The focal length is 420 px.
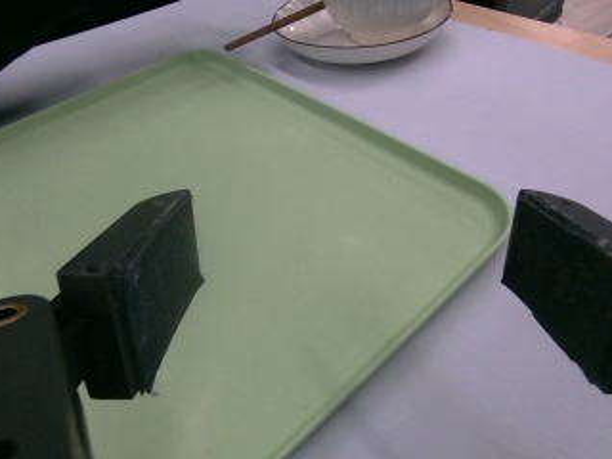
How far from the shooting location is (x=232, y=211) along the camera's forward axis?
27.5 cm

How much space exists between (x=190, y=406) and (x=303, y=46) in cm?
32.5

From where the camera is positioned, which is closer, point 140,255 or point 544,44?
point 140,255

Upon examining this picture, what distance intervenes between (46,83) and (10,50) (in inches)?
4.34

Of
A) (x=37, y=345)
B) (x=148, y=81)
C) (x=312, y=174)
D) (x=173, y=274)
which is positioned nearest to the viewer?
(x=37, y=345)

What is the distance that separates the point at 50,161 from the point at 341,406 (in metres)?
0.310

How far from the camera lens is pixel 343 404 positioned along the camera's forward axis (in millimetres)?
180

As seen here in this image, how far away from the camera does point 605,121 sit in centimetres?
29.0

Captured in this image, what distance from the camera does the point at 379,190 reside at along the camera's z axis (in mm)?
268

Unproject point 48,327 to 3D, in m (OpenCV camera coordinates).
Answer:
(-0.040, 0.015, 0.067)

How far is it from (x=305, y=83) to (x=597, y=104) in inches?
9.61

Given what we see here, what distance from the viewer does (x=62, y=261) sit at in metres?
0.265

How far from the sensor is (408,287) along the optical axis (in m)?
0.213

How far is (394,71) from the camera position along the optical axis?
15.07 inches

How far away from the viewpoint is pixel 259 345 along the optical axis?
0.672ft

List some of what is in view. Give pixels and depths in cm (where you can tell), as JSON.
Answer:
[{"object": "tray", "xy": [213, 144], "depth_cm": 33.3}, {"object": "saucer", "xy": [375, 44]}]

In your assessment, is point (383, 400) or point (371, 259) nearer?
point (383, 400)

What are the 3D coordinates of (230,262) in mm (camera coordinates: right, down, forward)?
(-43, 19, 244)
